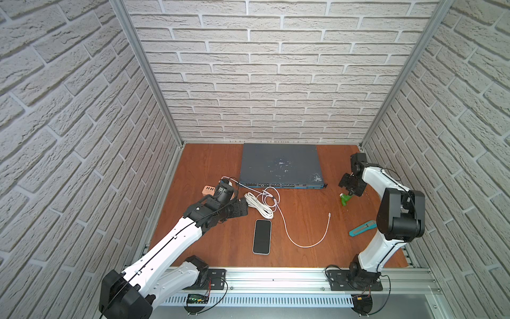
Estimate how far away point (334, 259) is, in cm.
80.9
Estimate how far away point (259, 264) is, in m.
0.797
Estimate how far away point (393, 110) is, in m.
0.998
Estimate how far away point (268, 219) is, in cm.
89.4
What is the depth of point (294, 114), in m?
1.099
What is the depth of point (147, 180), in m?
0.927
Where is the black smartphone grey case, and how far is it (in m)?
(262, 244), 0.836 m
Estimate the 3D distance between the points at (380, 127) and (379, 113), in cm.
8.2
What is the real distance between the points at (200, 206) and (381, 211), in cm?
51.6
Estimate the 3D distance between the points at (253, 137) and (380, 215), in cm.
85.8
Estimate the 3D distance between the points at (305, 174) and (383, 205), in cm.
51.3
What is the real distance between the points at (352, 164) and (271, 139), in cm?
56.9
